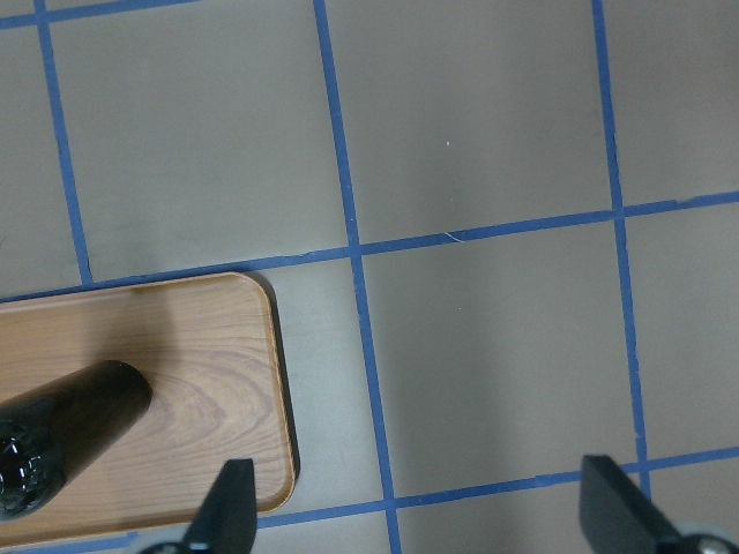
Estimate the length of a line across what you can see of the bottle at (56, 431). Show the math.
Physical size ~ 6.6 cm
Edges: (22, 394), (87, 465)
Apparent size = sqrt((87 - 22)**2 + (465 - 394)**2) = 96 px
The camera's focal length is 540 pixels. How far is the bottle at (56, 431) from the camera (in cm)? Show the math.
Distance = focal length * physical size / apparent size = 540 * 6.6 / 96 = 37.1 cm
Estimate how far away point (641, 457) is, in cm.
50.4
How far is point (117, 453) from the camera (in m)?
0.492
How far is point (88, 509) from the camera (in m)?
0.495
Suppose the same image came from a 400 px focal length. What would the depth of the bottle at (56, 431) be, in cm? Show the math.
Distance = focal length * physical size / apparent size = 400 * 6.6 / 96 = 27.5 cm
